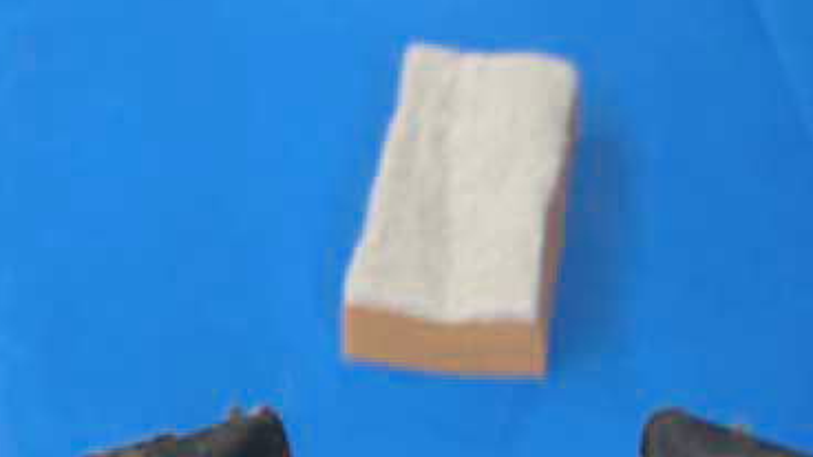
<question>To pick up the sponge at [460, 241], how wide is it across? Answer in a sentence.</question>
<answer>The span of the sponge at [460, 241] from edge to edge is 58mm.</answer>
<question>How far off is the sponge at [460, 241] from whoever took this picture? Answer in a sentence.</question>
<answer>The camera is separated from the sponge at [460, 241] by 414mm.</answer>
